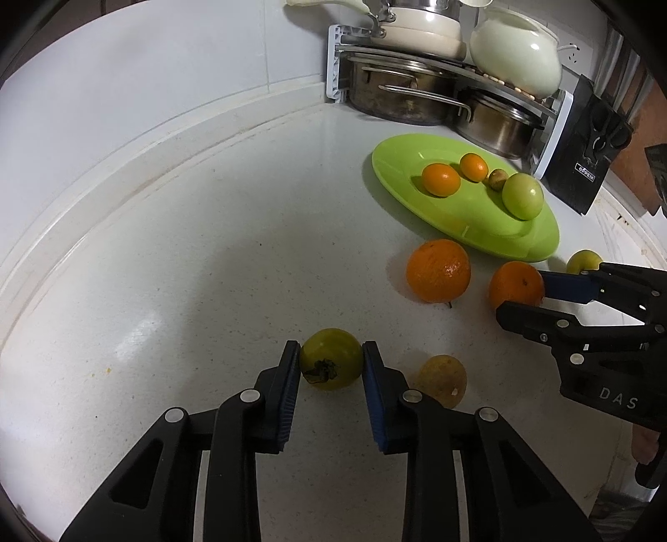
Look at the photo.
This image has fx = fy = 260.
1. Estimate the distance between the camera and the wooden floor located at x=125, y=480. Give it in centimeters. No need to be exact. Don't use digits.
Can't see any wooden floor.
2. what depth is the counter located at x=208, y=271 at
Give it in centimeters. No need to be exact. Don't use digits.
Seventeen centimetres.
